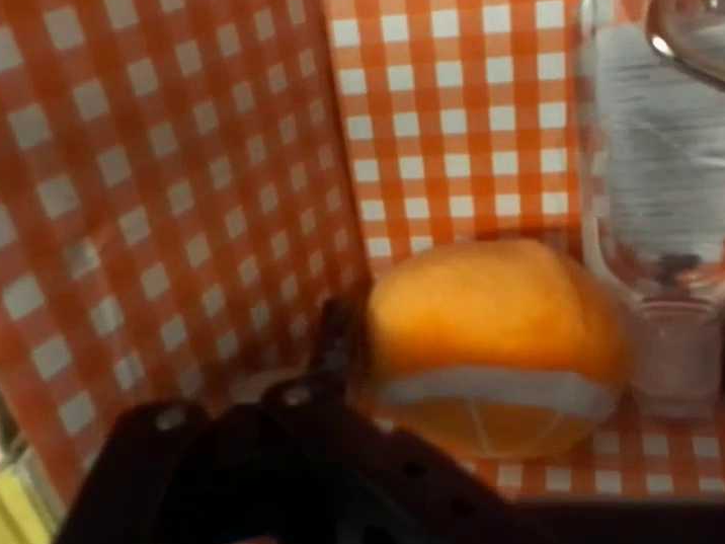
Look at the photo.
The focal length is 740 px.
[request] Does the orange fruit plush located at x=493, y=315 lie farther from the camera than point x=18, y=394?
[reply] Yes
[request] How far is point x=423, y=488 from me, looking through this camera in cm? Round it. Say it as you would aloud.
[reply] Nine centimetres
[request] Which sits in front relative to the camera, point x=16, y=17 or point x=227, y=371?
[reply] Point x=16, y=17
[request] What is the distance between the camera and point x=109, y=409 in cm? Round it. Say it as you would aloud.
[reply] Twelve centimetres
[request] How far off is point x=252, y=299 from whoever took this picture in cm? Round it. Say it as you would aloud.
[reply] Fifteen centimetres
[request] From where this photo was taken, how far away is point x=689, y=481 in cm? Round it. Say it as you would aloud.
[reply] Fifteen centimetres
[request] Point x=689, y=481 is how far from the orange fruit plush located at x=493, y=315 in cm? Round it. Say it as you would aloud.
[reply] Five centimetres
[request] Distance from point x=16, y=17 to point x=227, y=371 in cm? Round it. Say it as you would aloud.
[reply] Seven centimetres
